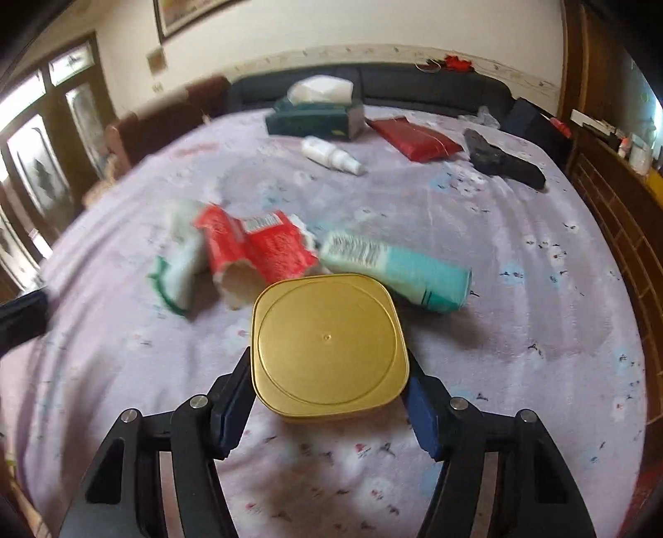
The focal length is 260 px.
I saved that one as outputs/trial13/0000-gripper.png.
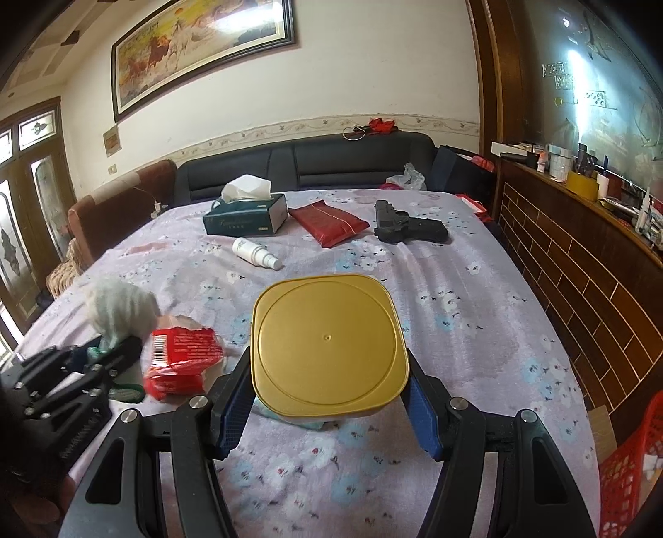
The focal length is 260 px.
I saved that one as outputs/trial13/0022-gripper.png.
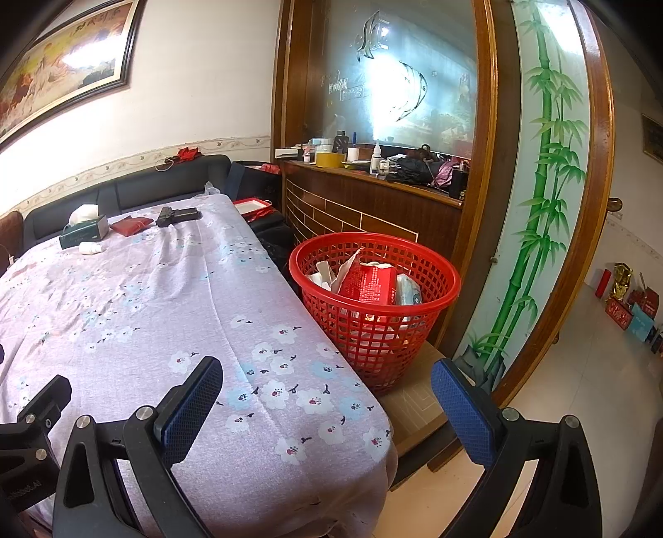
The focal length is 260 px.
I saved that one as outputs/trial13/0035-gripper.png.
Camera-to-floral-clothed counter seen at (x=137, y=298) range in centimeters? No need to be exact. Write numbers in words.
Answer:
twenty-seven centimetres
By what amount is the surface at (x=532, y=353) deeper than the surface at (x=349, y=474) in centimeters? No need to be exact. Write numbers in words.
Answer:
twenty-four centimetres
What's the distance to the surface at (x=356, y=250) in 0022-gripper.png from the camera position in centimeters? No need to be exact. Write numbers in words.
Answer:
thirty-five centimetres
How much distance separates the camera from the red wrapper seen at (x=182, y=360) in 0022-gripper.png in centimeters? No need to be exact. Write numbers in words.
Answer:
eighteen centimetres
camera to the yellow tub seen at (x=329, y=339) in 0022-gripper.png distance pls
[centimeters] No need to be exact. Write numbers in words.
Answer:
ten centimetres
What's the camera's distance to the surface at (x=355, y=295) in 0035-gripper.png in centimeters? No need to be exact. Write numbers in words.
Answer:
thirty centimetres
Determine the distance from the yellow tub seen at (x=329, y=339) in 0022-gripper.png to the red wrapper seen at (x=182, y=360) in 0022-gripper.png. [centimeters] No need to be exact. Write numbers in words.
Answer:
fifteen centimetres
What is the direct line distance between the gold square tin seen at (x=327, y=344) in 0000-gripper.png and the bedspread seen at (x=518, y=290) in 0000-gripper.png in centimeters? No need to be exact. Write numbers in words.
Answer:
fifteen centimetres
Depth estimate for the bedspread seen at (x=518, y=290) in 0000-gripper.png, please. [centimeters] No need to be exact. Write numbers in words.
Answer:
fifteen centimetres
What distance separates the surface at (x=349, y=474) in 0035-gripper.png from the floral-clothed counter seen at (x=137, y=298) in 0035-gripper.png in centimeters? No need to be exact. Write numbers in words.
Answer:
thirty-two centimetres
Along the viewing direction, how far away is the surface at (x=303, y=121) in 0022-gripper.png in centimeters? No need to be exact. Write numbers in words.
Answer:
one hundred forty-four centimetres
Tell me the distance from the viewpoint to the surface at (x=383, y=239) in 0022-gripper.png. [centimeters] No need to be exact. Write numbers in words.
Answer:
thirty-eight centimetres
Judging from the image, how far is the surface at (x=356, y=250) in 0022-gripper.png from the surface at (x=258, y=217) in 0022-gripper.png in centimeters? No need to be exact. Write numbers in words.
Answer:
eighteen centimetres
